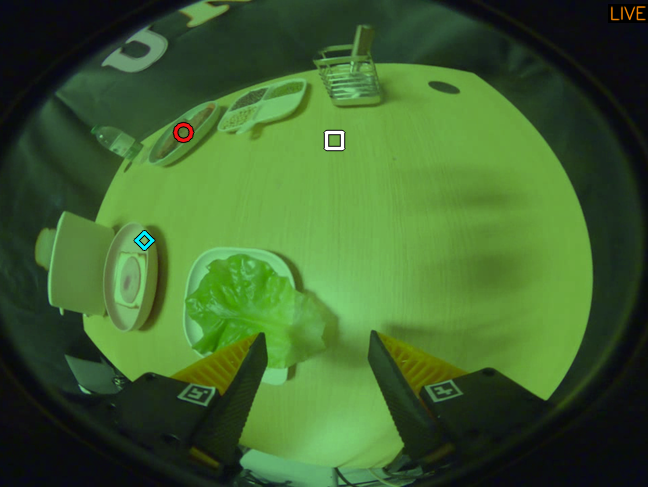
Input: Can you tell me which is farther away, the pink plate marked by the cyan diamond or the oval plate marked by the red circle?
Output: the oval plate
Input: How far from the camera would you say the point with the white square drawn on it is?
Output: ~263 mm
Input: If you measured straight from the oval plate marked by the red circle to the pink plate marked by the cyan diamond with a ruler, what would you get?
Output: ~296 mm
